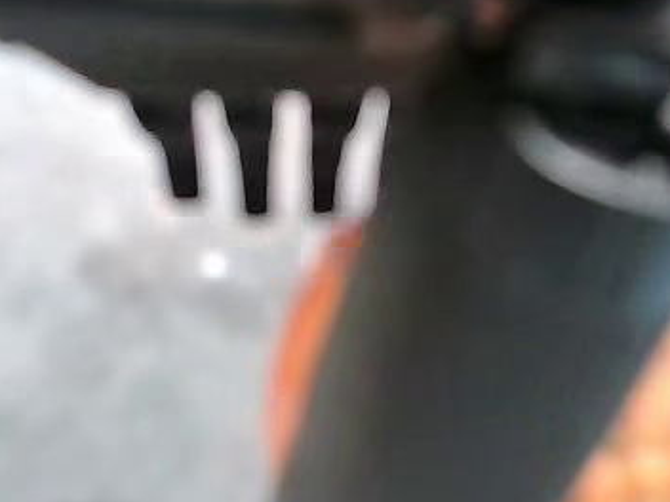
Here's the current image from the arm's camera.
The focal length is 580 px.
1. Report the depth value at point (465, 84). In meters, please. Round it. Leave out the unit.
0.05
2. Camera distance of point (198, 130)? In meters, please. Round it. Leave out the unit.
0.12
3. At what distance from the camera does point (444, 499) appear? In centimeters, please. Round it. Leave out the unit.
6
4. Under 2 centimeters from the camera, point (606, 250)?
No.
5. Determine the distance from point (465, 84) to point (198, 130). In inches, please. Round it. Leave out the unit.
3
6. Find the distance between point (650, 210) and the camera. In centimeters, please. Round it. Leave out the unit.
4
